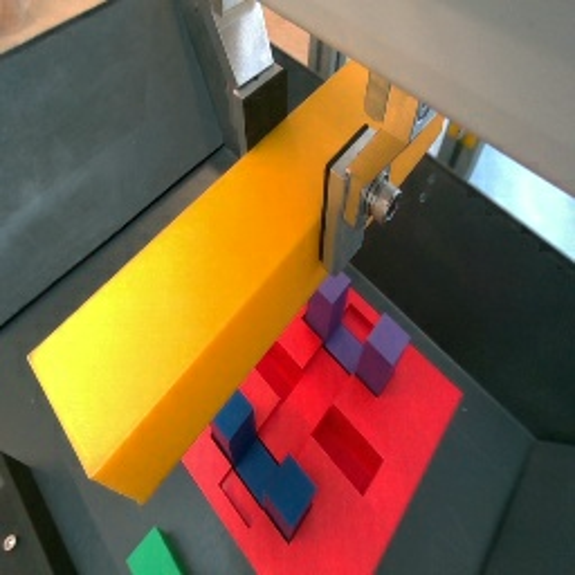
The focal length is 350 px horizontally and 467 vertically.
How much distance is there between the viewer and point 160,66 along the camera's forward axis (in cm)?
52.5

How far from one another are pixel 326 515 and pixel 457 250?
0.23 meters

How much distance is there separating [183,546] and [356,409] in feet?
0.66

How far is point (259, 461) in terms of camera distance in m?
0.34

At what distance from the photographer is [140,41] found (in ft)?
1.66

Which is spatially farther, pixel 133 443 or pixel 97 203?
pixel 97 203

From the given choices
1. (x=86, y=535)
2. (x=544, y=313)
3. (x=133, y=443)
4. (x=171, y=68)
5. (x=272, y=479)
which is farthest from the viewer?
(x=171, y=68)

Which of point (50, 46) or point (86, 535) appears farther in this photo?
point (50, 46)

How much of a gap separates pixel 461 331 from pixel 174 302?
15.15 inches

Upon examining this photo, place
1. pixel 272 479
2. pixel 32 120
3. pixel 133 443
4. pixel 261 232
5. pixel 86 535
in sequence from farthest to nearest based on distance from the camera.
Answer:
pixel 32 120 → pixel 86 535 → pixel 272 479 → pixel 261 232 → pixel 133 443

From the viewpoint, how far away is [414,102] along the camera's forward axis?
0.314 ft

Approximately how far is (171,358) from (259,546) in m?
0.25

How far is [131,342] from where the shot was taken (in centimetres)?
10.2

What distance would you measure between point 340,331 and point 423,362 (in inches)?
3.61

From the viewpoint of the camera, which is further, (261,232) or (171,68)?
(171,68)

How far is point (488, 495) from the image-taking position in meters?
0.37

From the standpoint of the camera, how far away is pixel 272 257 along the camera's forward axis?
0.381ft

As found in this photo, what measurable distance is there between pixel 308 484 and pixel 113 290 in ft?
0.69

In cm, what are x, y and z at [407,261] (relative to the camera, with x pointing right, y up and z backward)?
(15.0, 2.3, -41.4)

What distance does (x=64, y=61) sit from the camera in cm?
46.0

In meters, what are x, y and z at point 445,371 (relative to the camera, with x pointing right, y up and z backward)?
(0.202, -0.078, -0.428)

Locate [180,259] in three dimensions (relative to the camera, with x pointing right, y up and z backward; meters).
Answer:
(-0.033, 0.007, -0.114)

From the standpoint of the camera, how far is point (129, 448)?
0.09 metres
